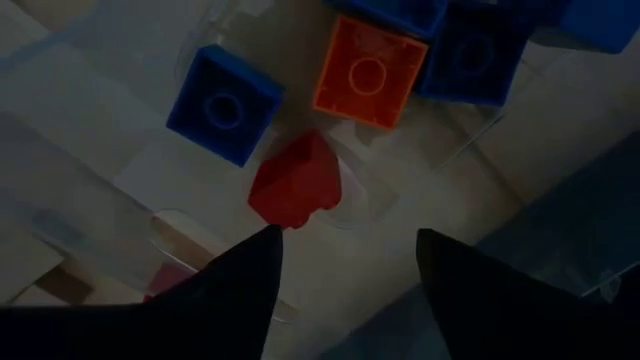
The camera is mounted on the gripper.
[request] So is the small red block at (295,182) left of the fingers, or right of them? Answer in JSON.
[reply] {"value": "left"}
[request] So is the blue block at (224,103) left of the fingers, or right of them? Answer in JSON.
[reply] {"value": "left"}
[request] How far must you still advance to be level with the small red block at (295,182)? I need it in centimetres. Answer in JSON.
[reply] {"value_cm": 1.7}
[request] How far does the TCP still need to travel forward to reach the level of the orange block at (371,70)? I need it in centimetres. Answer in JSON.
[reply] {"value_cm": 2.5}
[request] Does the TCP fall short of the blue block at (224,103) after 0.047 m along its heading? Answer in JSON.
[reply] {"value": false}
